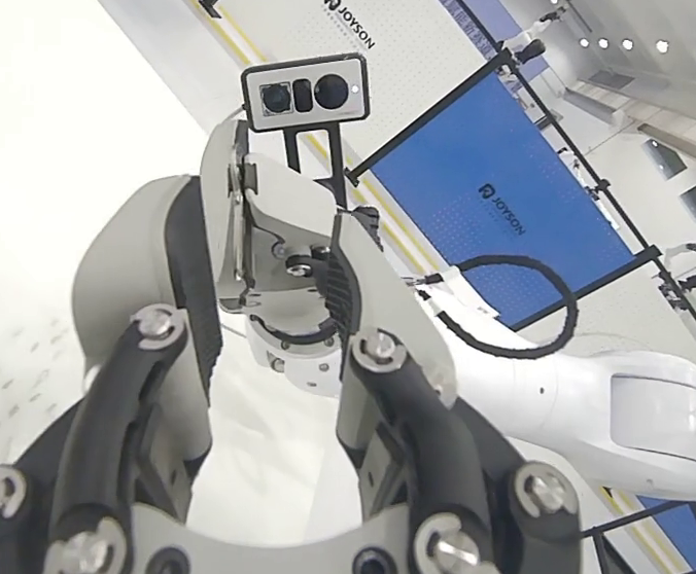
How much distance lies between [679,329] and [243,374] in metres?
3.615

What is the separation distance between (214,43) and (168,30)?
45.4cm

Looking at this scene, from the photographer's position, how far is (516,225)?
3.189m

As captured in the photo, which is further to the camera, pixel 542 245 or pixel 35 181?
pixel 542 245

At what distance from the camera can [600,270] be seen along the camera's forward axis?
3.226 m

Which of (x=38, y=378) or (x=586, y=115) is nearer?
(x=38, y=378)

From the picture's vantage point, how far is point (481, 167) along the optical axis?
119.80 inches

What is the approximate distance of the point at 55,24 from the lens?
459mm

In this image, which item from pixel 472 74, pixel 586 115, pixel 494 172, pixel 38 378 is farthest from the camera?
pixel 586 115

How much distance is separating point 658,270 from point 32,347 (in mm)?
3559

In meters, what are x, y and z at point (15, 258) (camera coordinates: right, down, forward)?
(-0.228, -0.018, 0.311)

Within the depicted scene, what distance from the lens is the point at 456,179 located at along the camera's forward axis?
311.4 cm

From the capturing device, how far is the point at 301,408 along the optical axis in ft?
1.691

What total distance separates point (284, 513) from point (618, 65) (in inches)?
315.76

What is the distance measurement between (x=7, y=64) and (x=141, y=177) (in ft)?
0.509

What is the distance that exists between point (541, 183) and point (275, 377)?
289.1 cm

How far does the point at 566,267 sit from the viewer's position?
128.58 inches

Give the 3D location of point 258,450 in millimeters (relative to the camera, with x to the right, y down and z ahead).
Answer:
(-77, 141, 435)

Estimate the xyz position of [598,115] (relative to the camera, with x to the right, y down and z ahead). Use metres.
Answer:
(3.223, -2.201, 6.486)

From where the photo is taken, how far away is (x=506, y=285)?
3.450 meters

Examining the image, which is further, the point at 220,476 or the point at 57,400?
the point at 220,476

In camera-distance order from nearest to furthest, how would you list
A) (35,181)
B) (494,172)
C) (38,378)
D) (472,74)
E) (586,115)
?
(38,378) < (35,181) < (472,74) < (494,172) < (586,115)

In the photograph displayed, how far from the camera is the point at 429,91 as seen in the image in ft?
9.400
